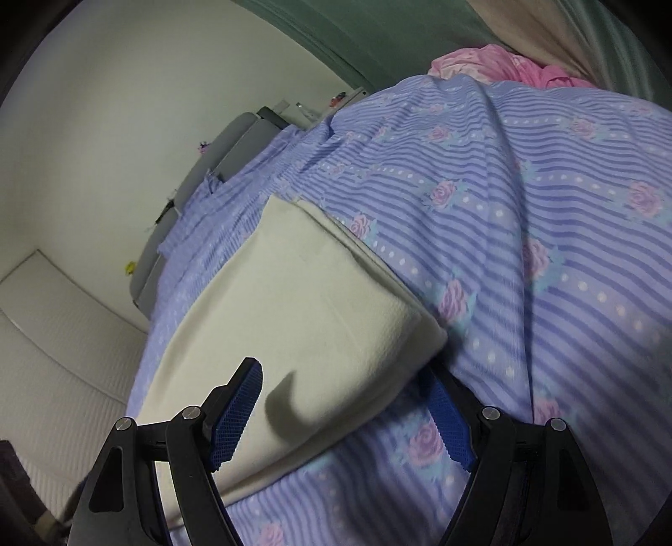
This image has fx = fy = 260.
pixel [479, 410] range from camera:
6.3 cm
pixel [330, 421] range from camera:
9.2 cm
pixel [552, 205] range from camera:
7.8 cm
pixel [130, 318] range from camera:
191.4 cm
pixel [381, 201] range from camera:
15.9 cm
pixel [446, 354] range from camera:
8.8 cm
